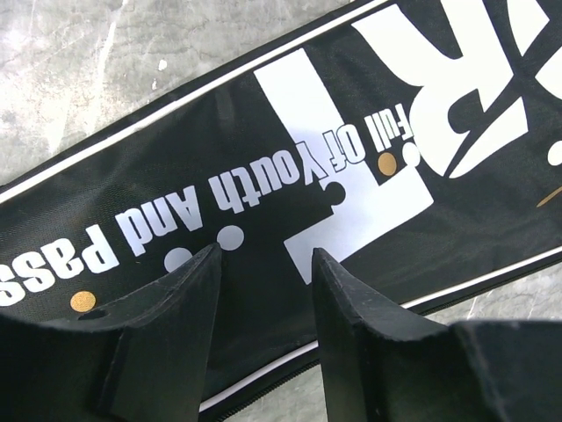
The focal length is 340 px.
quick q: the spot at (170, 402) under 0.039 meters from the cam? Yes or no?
no
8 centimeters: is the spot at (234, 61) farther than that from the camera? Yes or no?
yes
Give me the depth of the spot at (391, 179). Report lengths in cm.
18.4 centimeters
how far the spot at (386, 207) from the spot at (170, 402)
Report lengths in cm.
14.2 centimeters
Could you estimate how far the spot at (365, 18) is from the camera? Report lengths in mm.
177 millimeters
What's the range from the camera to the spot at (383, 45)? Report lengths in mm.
177 millimeters
